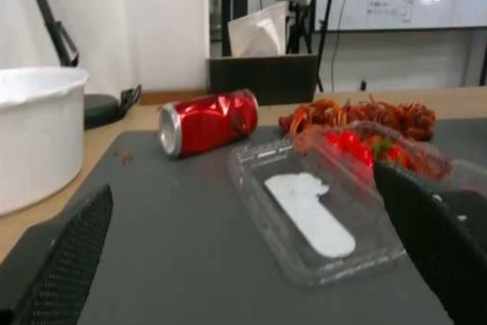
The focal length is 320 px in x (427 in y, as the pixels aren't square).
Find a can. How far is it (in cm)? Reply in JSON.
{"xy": [200, 125], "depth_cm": 42.7}
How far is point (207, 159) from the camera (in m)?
0.426
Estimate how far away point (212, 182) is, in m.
0.367
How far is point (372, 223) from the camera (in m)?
0.269
